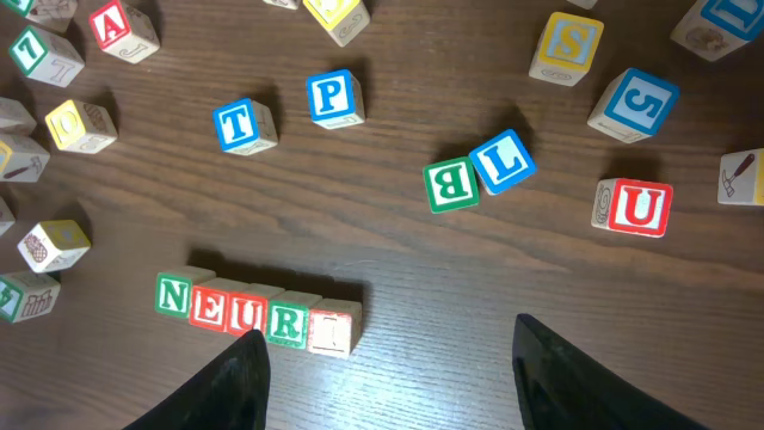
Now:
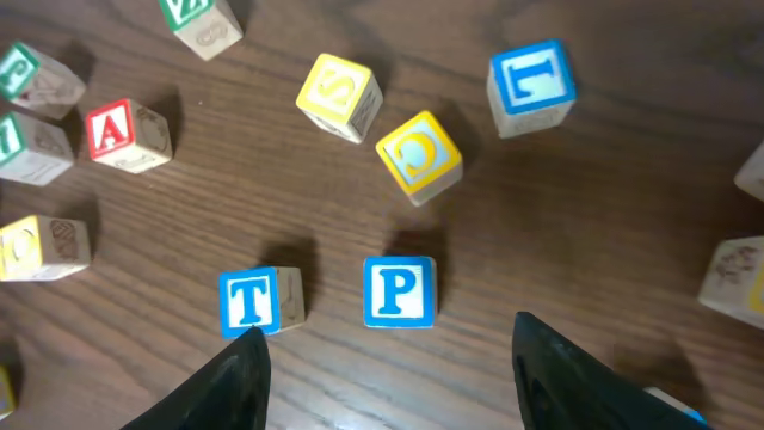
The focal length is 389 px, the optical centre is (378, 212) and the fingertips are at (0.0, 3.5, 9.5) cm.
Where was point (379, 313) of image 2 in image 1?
[320, 112]
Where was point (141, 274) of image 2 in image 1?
[157, 136]
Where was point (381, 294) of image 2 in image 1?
[319, 99]
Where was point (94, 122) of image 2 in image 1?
[96, 21]
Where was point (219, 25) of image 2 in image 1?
out of view
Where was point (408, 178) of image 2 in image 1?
[327, 19]
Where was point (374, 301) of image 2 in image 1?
[316, 106]
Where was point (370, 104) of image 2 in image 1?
out of view
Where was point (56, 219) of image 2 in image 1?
[86, 103]
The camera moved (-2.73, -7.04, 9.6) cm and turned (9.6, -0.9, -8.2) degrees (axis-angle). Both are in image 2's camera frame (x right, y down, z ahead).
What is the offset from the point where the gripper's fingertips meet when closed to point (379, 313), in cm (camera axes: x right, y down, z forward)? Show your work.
In image 1: (320, 112)
Lens distortion: small
Corrected for the turn = (320, 112) rotated by (-9.6, 0.9, 8.2) degrees = (338, 173)
Shift in y = 173 − 313 = -140 px
Pixels from centre = 173 − 212 = -39 px
Depth = (focal length × move down − pixels from centre × move ahead) ÷ shift = (389 × (-7.04) − (-39) × 9.6) ÷ (-140) = (-2738.56 − (-374.4)) ÷ (-140) = -2364.16 ÷ (-140) = 16.9 cm
Right of the camera = (x − centre x) × depth ÷ focal length = (379 − 378) × 16.9 ÷ 389 = 0.0 cm
Down from the camera = (y − centre y) × depth ÷ focal length = (313 − 212) × 16.9 ÷ 389 = 4.4 cm
Offset = (right, down, depth) − fingertips = (0.0, 4.4, 16.9) − (0.0, 3.5, 9.5) = (0.0, 0.9, 7.4) cm
Between the fingers? no
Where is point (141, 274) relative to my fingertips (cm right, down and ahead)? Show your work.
In image 1: (157, 136)
Lens distortion: small
Corrected for the turn = (157, 136) rotated by (-9.6, 0.9, 8.2) degrees = (178, 173)
Shift in y = 173 − 274 = -101 px
Pixels from centre = 173 − 212 = -39 px
Depth = (focal length × move down − pixels from centre × move ahead) ÷ shift = (389 × (-7.04) − (-39) × 9.6) ÷ (-101) = (-2738.56 − (-374.4)) ÷ (-101) = -2364.16 ÷ (-101) = 23.4 cm
Right of the camera = (x − centre x) × depth ÷ focal length = (141 − 378) × 23.4 ÷ 389 = -14.3 cm
Down from the camera = (y − centre y) × depth ÷ focal length = (274 − 212) × 23.4 ÷ 389 = 3.7 cm
Offset = (right, down, depth) − fingertips = (-14.3, 3.7, 23.4) − (0.0, 3.5, 9.5) = (-14.3, 0.2, 13.9) cm
Between the fingers? no
